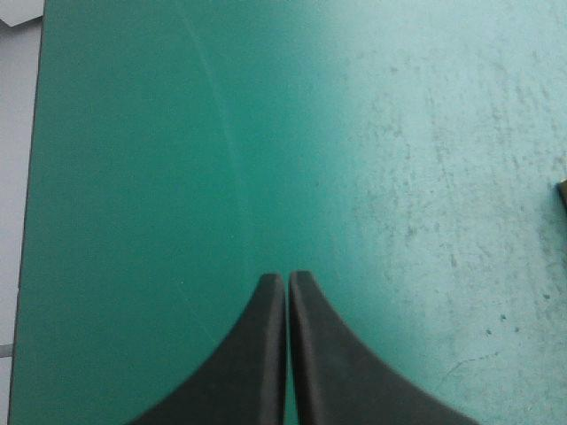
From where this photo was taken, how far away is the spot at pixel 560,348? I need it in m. Around 0.277 metres.
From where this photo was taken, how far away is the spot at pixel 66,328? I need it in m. Around 0.357 metres.
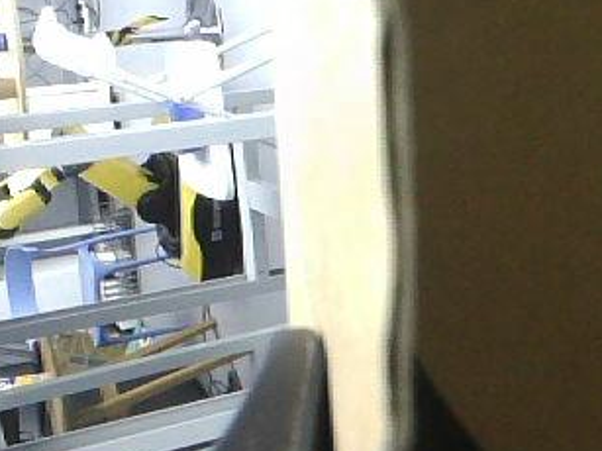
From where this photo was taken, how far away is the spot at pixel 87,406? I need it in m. Around 3.319 metres.
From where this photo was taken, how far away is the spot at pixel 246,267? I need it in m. Around 2.953 metres.
